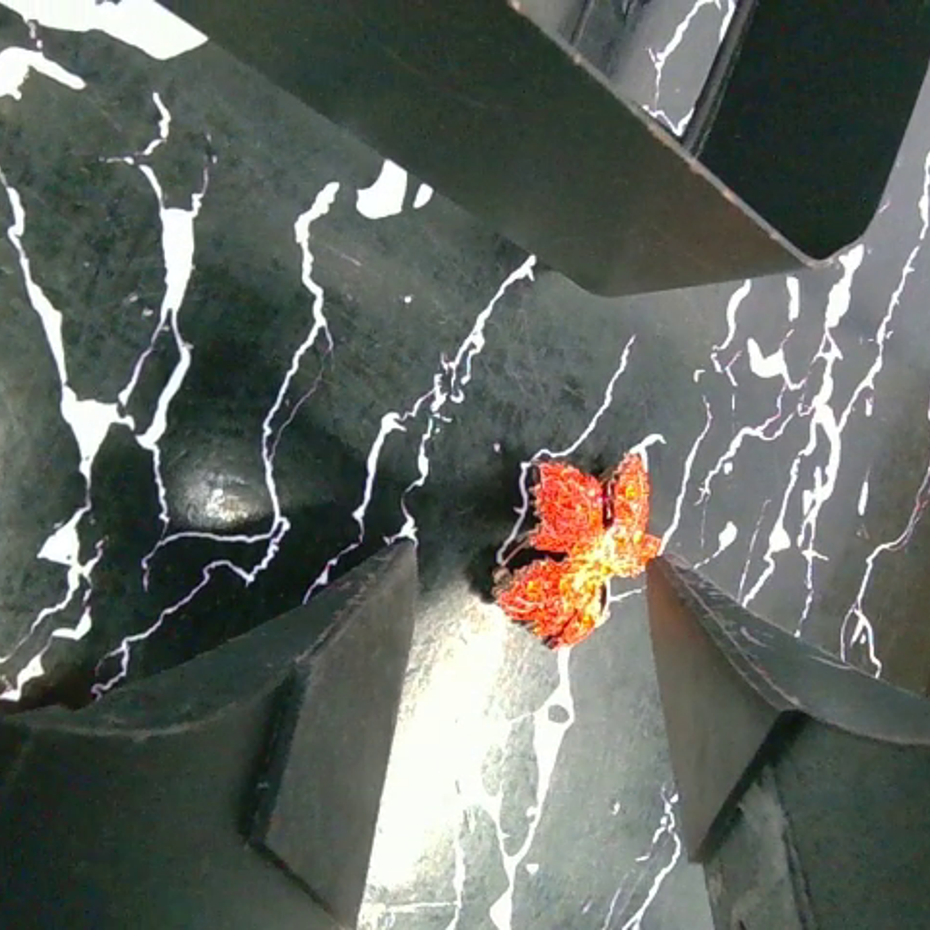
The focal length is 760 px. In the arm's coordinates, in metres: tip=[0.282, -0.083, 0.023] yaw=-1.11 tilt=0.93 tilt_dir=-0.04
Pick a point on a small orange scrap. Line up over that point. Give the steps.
Small orange scrap: pixel (591, 533)
Spot straight below the gripper: (485, 556)
Offset right in the picture ≈ 0.022 m
Offset up in the picture ≈ 0.004 m
Picture right, in the arm's axes = (cos(yaw), sin(yaw)) = (cos(-1.11), sin(-1.11)) = (0.445, -0.896)
Picture up, in the arm's axes = (-sin(yaw), cos(yaw)) = (0.896, 0.445)
Move = offset right × picture right + offset up × picture up = 0.022 × (0.445, -0.896) + 0.004 × (0.896, 0.445) = (0.013, -0.018) m
Target = tip + move = (0.282, -0.083) + (0.013, -0.018) = (0.295, -0.101) m
Distance to move = √(0.013² + (-0.018)²) = 0.022 m
Lined up before moving (within 0.02 m)? 0.022 ≥ 0.02, so no
